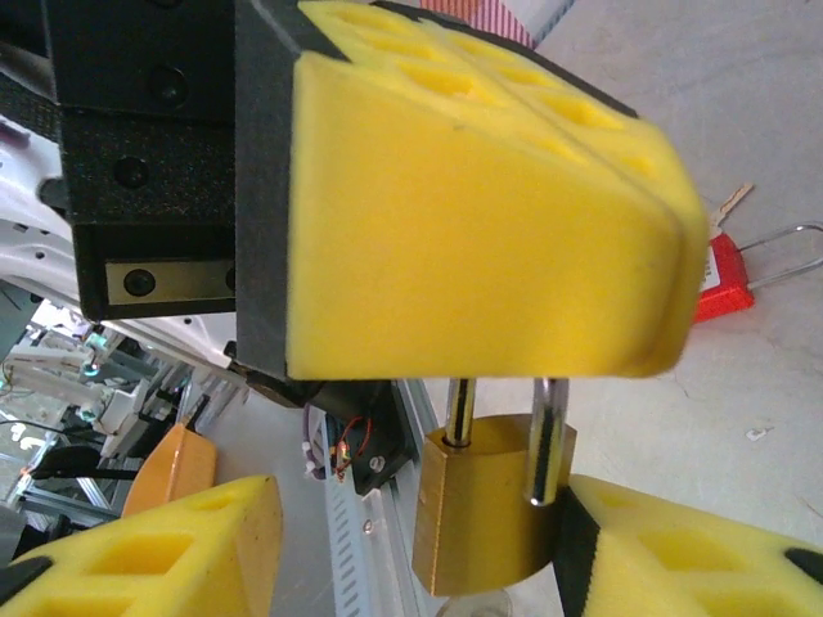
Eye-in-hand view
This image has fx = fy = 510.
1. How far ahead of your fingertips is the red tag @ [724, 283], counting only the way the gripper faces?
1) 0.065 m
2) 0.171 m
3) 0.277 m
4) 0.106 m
2
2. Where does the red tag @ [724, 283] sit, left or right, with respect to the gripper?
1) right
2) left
1
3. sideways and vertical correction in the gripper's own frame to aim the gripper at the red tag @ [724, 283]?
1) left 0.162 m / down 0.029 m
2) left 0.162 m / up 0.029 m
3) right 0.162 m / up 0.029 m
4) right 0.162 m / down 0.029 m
4
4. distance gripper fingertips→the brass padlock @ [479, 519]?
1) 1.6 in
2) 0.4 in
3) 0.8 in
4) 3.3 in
3
